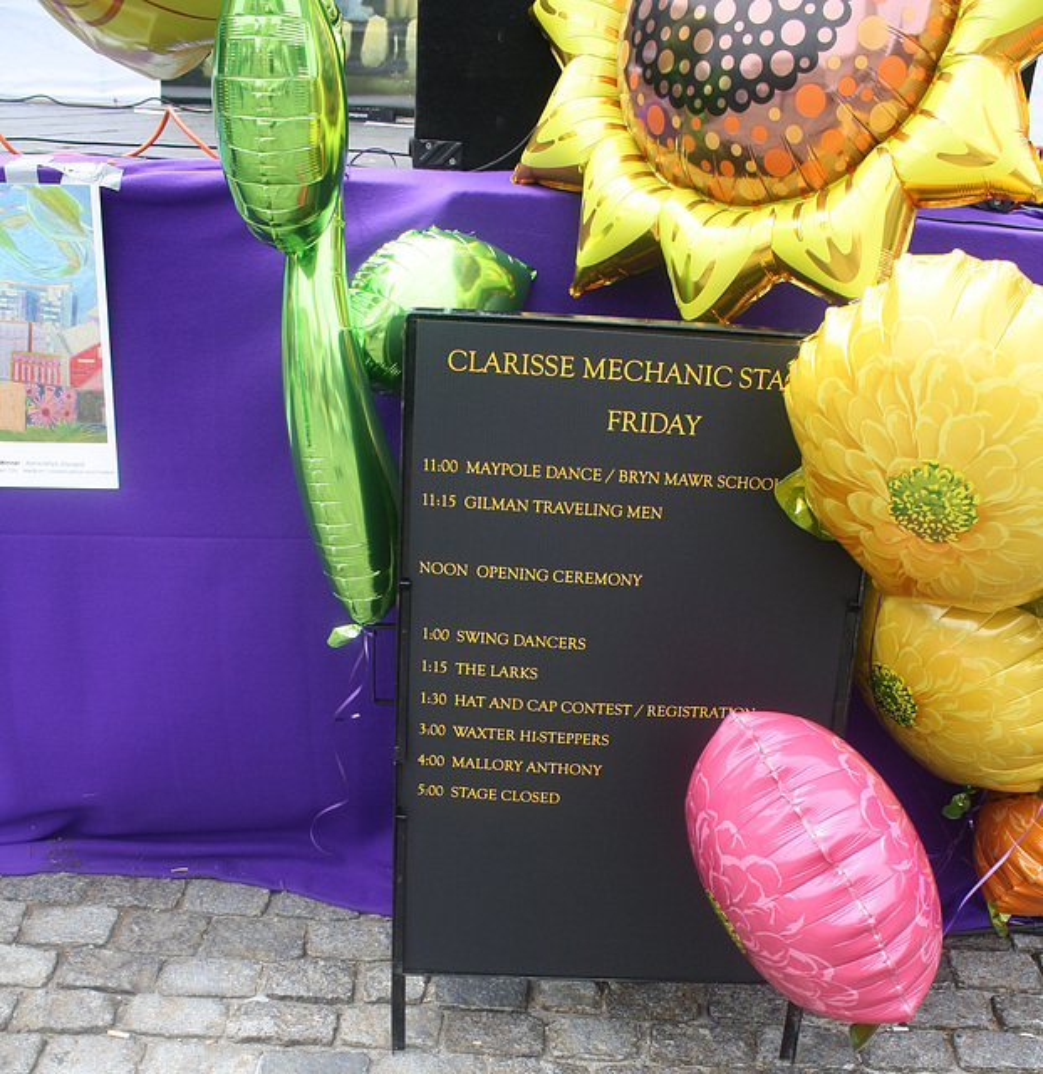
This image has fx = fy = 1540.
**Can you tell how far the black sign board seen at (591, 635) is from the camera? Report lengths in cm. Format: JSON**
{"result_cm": 214.6}

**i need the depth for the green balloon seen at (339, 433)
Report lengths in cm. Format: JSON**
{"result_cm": 213.6}

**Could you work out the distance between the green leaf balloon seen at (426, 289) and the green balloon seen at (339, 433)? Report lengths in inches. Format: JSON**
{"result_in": 9.5}

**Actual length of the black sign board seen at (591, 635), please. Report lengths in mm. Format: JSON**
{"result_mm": 909}

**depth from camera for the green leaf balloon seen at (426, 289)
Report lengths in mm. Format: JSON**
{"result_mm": 2177}

